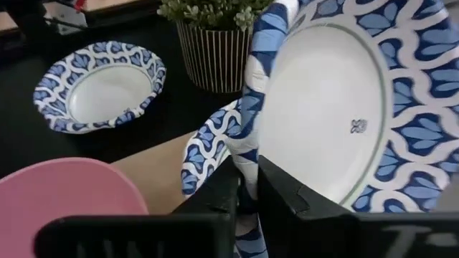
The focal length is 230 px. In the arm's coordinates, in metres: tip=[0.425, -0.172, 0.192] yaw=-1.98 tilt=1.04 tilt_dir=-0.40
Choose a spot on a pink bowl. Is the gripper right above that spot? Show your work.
Pink bowl: at (67, 186)
Going straight down, the gripper lands at: (249, 169)
Offset right in the image ≈ -0.145 m
Offset up in the image ≈ 0.030 m (as if seen from straight overhead; perspective puts the point's pixel below the landing spot)
Image right, in the arm's axes = (cos(yaw), sin(yaw)) = (cos(-1.98), sin(-1.98)) = (-0.398, -0.917)
Image up, in the arm's axes = (-sin(yaw), cos(yaw)) = (0.917, -0.398)
Move = offset right × image right + offset up × image up = -0.145 × (-0.398, -0.917) + 0.030 × (0.917, -0.398) = (0.085, 0.121) m
Goal = tip + move = (0.425, -0.172) + (0.085, 0.121) = (0.510, -0.051) m
Distance to move = √(0.085² + 0.121²) = 0.148 m
Lined up (within 0.02 m)? 0.148 ≥ 0.02, so no
